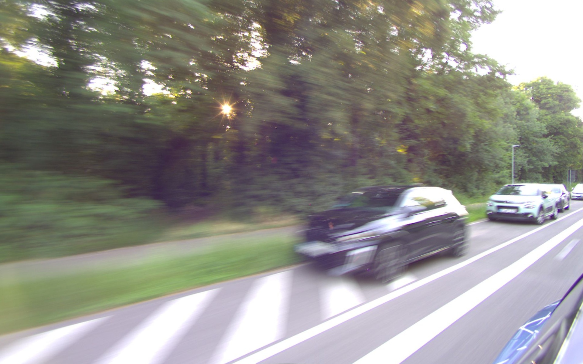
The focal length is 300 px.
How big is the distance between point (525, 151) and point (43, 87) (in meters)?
42.0

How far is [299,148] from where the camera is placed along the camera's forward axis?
12.1m

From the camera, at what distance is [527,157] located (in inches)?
1346

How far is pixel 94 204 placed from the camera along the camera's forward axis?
9.03 meters

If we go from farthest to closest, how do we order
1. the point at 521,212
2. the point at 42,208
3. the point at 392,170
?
the point at 392,170, the point at 521,212, the point at 42,208

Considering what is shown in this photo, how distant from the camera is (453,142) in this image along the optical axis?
27092 millimetres

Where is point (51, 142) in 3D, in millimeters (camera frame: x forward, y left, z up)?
(8431, 6613, 970)

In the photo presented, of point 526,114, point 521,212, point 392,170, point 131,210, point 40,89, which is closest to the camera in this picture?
point 40,89

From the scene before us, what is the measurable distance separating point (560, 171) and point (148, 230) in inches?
2915

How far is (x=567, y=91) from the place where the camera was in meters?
47.2

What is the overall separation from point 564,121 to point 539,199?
50.2 metres

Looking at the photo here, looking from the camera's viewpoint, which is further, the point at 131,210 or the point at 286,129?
the point at 286,129

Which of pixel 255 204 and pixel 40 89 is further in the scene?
pixel 255 204

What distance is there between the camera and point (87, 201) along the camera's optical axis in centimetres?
805

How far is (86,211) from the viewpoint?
24.7 feet

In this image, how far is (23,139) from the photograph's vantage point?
848 centimetres

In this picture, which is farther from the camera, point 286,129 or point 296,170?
point 296,170

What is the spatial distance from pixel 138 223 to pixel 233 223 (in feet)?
10.2

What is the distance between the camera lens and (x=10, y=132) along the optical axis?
868cm

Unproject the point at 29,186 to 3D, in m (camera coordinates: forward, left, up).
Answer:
(7.65, 6.55, -0.20)

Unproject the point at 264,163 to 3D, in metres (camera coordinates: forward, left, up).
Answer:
(12.01, 0.91, 0.57)

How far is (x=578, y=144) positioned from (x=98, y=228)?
64291 millimetres

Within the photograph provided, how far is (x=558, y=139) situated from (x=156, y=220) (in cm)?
5911
